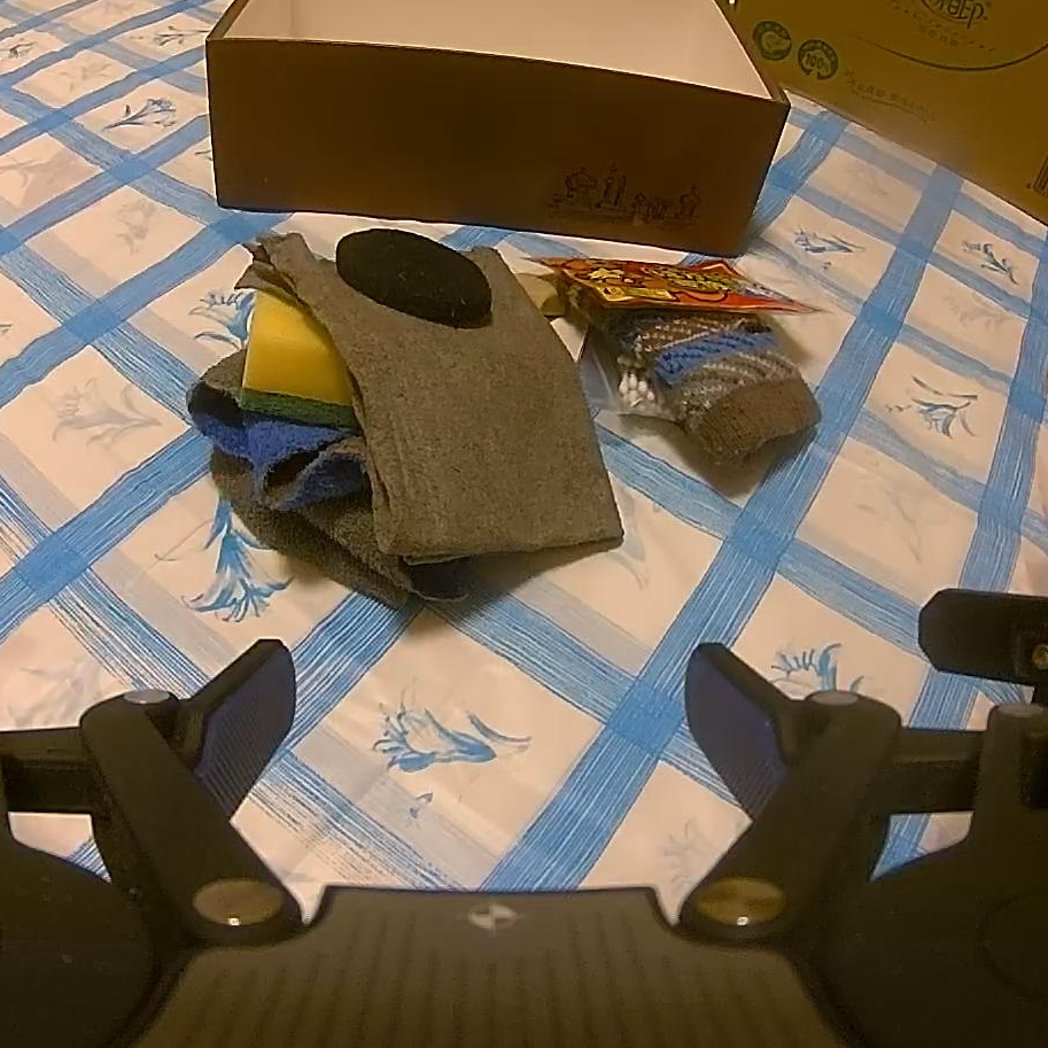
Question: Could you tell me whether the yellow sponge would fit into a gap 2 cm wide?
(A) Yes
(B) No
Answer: B

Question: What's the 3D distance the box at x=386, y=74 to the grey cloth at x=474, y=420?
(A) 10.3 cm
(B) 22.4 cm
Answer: B

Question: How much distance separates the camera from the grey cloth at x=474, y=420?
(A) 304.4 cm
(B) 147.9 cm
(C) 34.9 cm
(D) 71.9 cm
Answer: C

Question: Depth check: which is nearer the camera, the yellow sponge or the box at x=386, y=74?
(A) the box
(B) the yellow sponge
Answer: B

